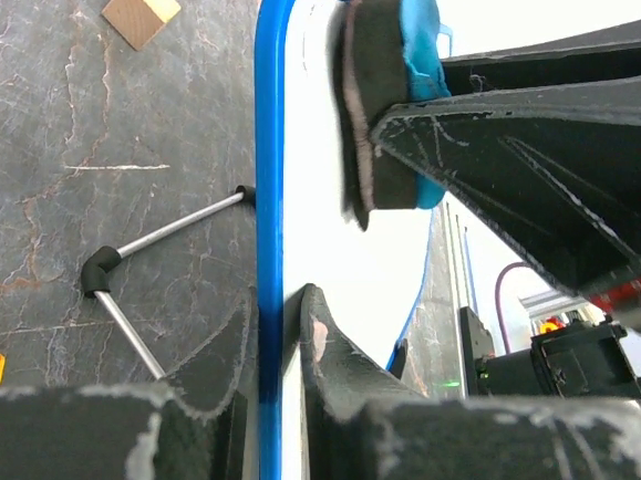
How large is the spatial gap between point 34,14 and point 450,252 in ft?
1.790

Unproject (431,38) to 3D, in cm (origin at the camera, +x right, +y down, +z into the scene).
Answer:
(3.0, -5.6, 13.5)

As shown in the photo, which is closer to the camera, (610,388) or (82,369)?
(82,369)

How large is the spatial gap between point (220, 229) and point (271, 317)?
18.4 cm

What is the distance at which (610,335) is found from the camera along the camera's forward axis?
44.1 cm

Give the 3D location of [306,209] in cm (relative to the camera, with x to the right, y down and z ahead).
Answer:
(-0.4, -0.8, 12.6)

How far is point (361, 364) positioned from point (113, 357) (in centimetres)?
15.1

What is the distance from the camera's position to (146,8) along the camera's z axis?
275 millimetres

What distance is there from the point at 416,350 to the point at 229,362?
38.2 cm

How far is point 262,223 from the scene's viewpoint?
0.113 m

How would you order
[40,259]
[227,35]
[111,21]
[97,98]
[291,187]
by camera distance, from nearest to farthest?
[291,187], [40,259], [97,98], [111,21], [227,35]

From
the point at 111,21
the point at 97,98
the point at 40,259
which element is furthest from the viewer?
the point at 111,21

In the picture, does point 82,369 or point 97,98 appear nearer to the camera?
point 82,369

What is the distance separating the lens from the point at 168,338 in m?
0.227

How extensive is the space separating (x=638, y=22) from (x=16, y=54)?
0.816 ft

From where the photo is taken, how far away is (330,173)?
139mm

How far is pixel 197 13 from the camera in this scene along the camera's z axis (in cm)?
37.3

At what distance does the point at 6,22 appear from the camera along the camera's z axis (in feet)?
0.724

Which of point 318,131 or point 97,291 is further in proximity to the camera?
point 97,291

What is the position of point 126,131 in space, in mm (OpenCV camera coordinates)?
(-108, -61, 259)

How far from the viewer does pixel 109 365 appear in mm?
197

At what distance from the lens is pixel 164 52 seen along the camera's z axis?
317 mm
